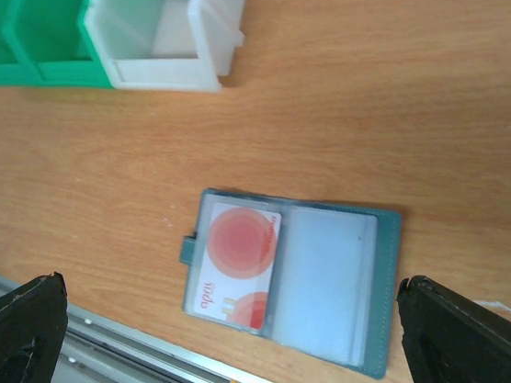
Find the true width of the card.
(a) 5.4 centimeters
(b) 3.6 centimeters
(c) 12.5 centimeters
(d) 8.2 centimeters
a
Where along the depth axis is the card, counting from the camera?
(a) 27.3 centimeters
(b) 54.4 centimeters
a
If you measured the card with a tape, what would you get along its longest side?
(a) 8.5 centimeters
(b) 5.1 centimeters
a
